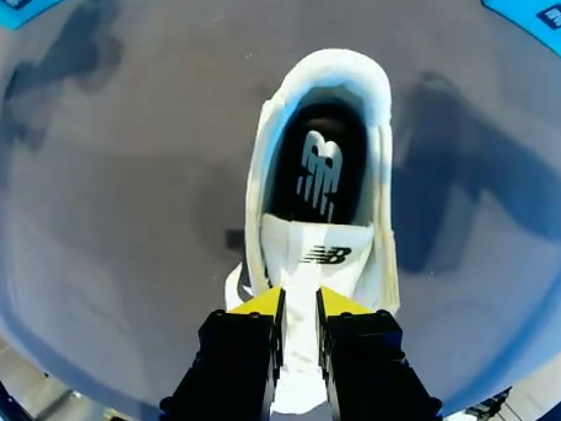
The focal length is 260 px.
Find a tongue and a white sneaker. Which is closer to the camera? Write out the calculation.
Tongue: at (307, 255), depth ≈ 11.5 cm
White sneaker: at (318, 182), depth ≈ 17.5 cm
Compare the depths: 11.5 < 17.5
Answer: tongue
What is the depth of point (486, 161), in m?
0.228
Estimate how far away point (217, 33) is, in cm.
19.7
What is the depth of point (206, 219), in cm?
21.0
